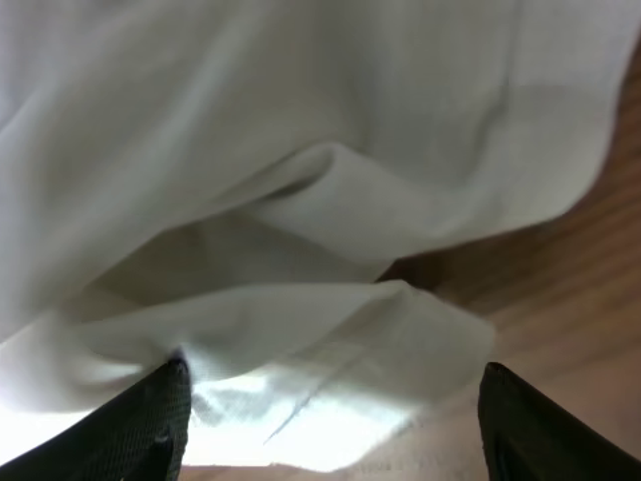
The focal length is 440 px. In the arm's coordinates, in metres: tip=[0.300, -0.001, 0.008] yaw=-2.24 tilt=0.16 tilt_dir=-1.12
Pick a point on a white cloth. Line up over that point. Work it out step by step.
White cloth: at (191, 158)
Spot straight below the gripper: (331, 387)
Error right in the image ~ -0.025 m
Error up in the image ~ 0.053 m
Image right, in the arm's axes = (cos(yaw), sin(yaw)) = (cos(-2.24), sin(-2.24)) = (-0.620, -0.784)
Image up, in the arm's axes = (-sin(yaw), cos(yaw)) = (0.784, -0.620)
Move = error right * image right + error up * image up = -0.025 * (-0.620, -0.784) + 0.053 * (0.784, -0.620) = (0.057, -0.013) m
New position = tip + move = (0.300, -0.001) + (0.057, -0.013) = (0.357, -0.014) m
Distance to move = sqrt(0.057**2 + (-0.013)**2) = 0.058 m
Lined up before the move (within 0.02 m)? 0.058 >= 0.02, so no
